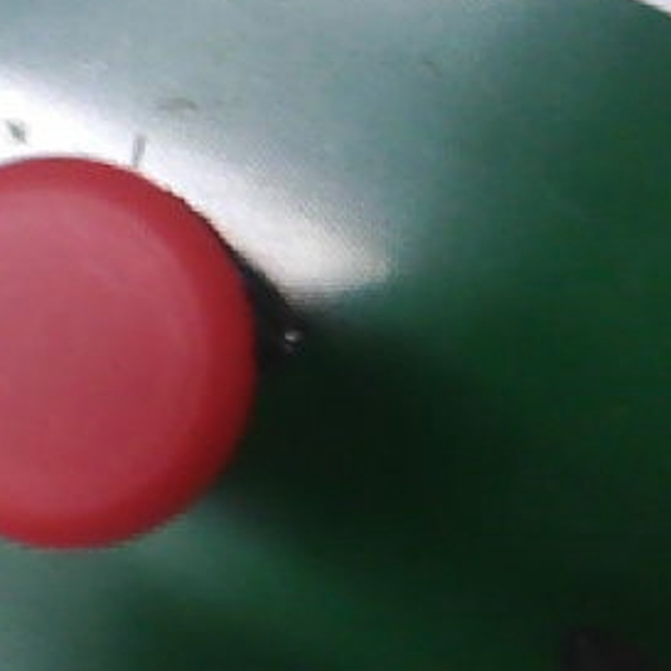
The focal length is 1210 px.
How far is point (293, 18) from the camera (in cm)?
18.5
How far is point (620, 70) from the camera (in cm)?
18.2
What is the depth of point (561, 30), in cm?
18.2
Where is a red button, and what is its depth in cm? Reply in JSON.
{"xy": [62, 362], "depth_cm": 10.1}
